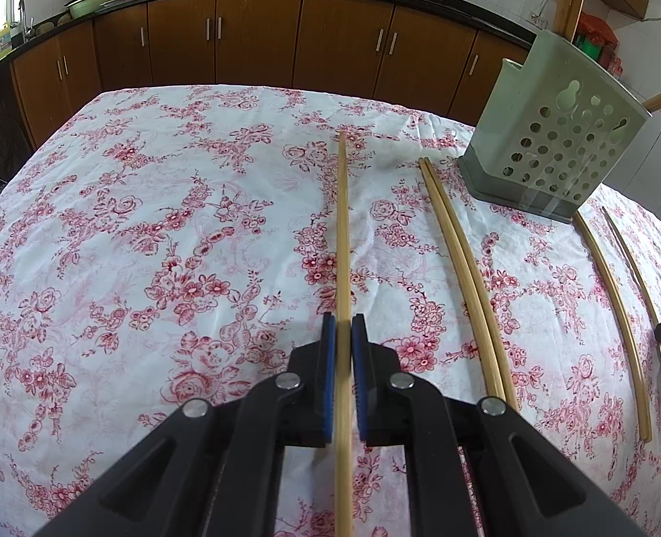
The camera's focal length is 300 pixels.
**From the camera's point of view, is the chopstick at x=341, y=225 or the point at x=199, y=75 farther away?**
the point at x=199, y=75

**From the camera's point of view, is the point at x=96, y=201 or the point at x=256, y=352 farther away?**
the point at x=96, y=201

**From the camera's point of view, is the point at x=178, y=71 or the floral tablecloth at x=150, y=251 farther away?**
the point at x=178, y=71

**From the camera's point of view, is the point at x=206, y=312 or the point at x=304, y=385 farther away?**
the point at x=206, y=312

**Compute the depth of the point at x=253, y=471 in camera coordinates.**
2.0 in

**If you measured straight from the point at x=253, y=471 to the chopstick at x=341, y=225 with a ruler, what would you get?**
5.3 in

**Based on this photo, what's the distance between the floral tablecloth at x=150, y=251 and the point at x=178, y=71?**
57.1 in

